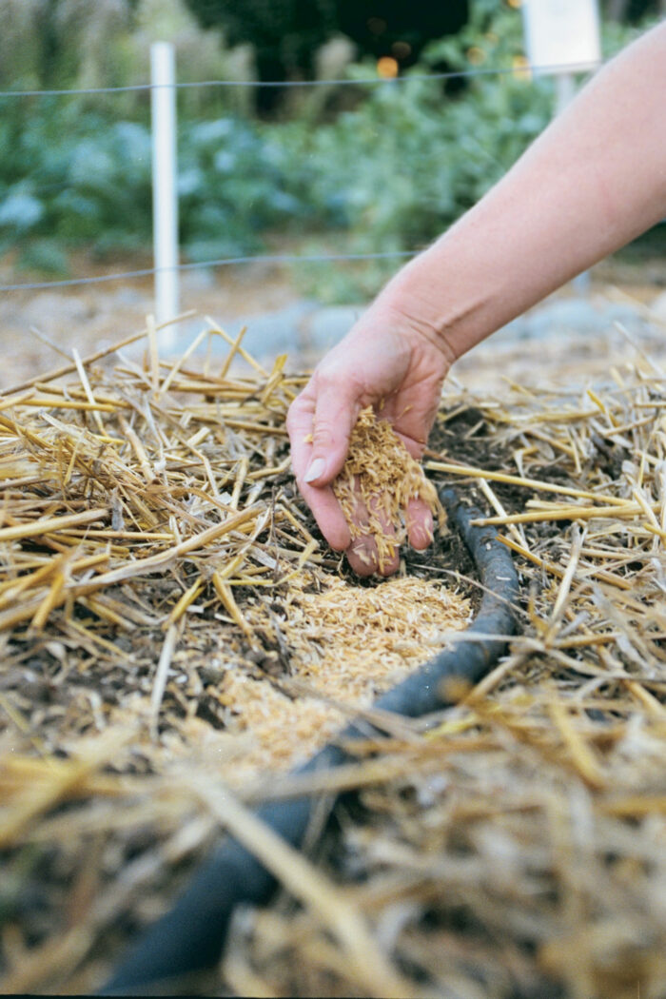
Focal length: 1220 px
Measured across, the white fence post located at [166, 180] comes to 5 cm.
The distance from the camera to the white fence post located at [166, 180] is 262 cm.
